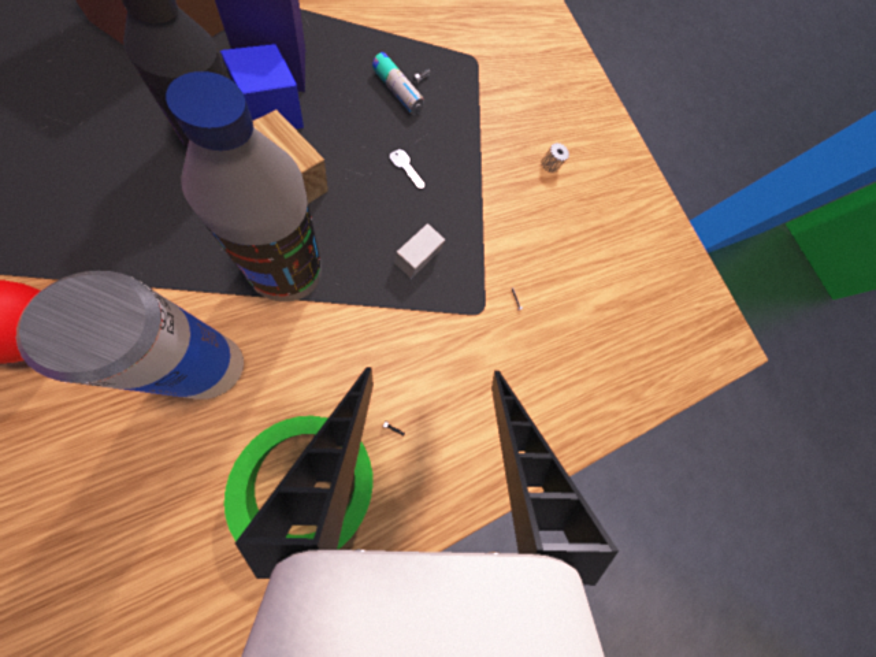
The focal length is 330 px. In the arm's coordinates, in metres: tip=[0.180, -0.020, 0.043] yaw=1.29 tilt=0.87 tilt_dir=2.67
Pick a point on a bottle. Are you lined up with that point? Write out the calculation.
Bottle: pixel (245, 188)
Spot straight below the gripper: (398, 396)
Error right in the picture ≈ -0.102 m
Error up in the picture ≈ 0.093 m
Picture right, in the arm's axes = (cos(yaw), sin(yaw)) = (cos(1.29), sin(1.29)) = (0.277, 0.961)
Picture up, in the arm's axes = (-sin(yaw), cos(yaw)) = (-0.961, 0.277)
Move = error right · picture right + error up · picture up = -0.102 · (0.277, 0.961) + 0.093 · (-0.961, 0.277) = (-0.118, -0.072) m
New position = tip + move = (0.180, -0.020) + (-0.118, -0.072) = (0.062, -0.092) m
Length of the move = √((-0.118)² + (-0.072)²) = 0.138 m
Lined up (within 0.02 m)? 0.138 ≥ 0.02, so no
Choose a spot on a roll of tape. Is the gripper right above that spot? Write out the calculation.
Roll of tape: pixel (248, 472)
Spot straight below the gripper: (398, 396)
Error right in the picture ≈ -0.109 m
Error up in the picture ≈ -0.059 m
Picture right, in the arm's axes = (cos(yaw), sin(yaw)) = (cos(1.29), sin(1.29)) = (0.277, 0.961)
Picture up, in the arm's axes = (-sin(yaw), cos(yaw)) = (-0.961, 0.277)
Move = error right · picture right + error up · picture up = -0.109 · (0.277, 0.961) + (-0.059) · (-0.961, 0.277) = (0.027, -0.121) m
New position = tip + move = (0.180, -0.020) + (0.027, -0.121) = (0.207, -0.141) m
Length of the move = √(0.027² + (-0.121)²) = 0.124 m
Lined up (within 0.02 m)? 0.124 ≥ 0.02, so no
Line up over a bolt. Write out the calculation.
Bolt: pixel (393, 429)
Spot straight below the gripper: (398, 396)
Error right in the picture ≈ -0.003 m
Error up in the picture ≈ -0.028 m
Picture right, in the arm's axes = (cos(yaw), sin(yaw)) = (cos(1.29), sin(1.29)) = (0.277, 0.961)
Picture up, in the arm's axes = (-sin(yaw), cos(yaw)) = (-0.961, 0.277)
Move = error right · picture right + error up · picture up = -0.003 · (0.277, 0.961) + (-0.028) · (-0.961, 0.277) = (0.026, -0.011) m
New position = tip + move = (0.180, -0.020) + (0.026, -0.011) = (0.206, -0.031) m
Length of the move = √(0.026² + (-0.011)²) = 0.028 m
Lined up to begin with (within 0.02 m)? 0.028 ≥ 0.02, so no
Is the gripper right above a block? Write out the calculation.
Block: pixel (419, 251)
Spot straight below the gripper: (398, 396)
Error right in the picture ≈ 0.010 m
Error up in the picture ≈ 0.135 m
Picture right, in the arm's axes = (cos(yaw), sin(yaw)) = (cos(1.29), sin(1.29)) = (0.277, 0.961)
Picture up, in the arm's axes = (-sin(yaw), cos(yaw)) = (-0.961, 0.277)
Move = error right · picture right + error up · picture up = 0.010 · (0.277, 0.961) + 0.135 · (-0.961, 0.277) = (-0.127, 0.047) m
New position = tip + move = (0.180, -0.020) + (-0.127, 0.047) = (0.053, 0.027) m
Length of the move = √((-0.127)² + 0.047²) = 0.135 m
Lined up (within 0.02 m)? 0.135 ≥ 0.02, so no
